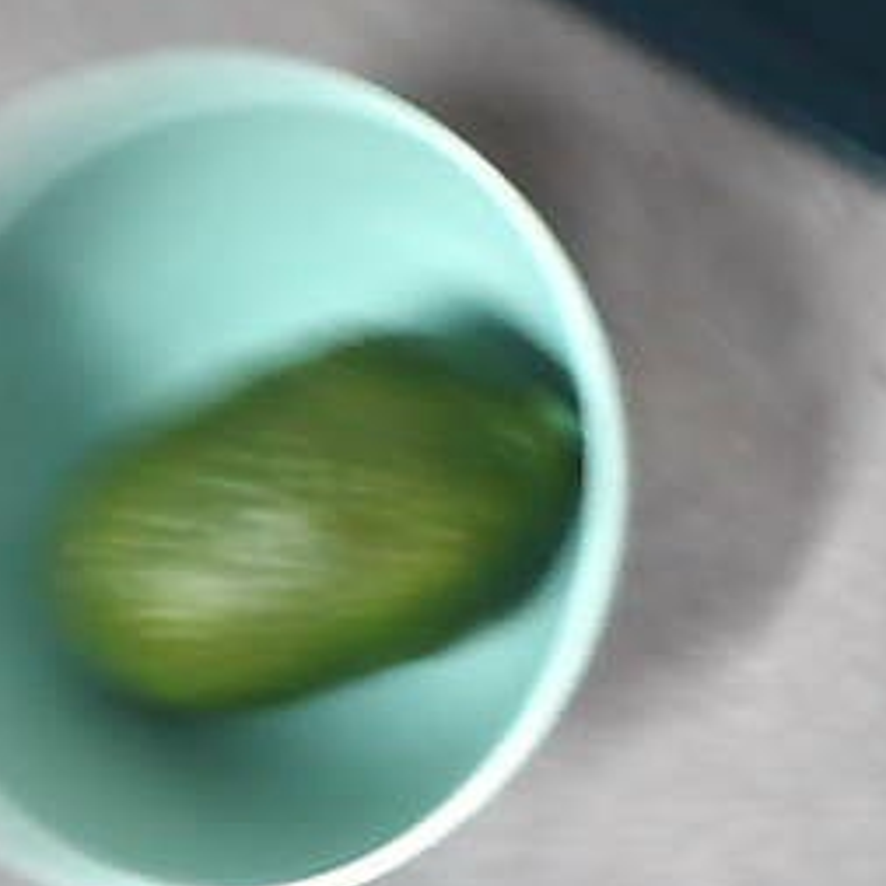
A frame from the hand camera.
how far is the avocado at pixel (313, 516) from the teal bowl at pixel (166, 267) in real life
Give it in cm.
5.9 centimetres

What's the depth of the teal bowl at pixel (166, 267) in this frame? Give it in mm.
258 millimetres

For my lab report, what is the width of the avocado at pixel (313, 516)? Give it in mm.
47 millimetres

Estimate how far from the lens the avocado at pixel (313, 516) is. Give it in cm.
22.9 centimetres

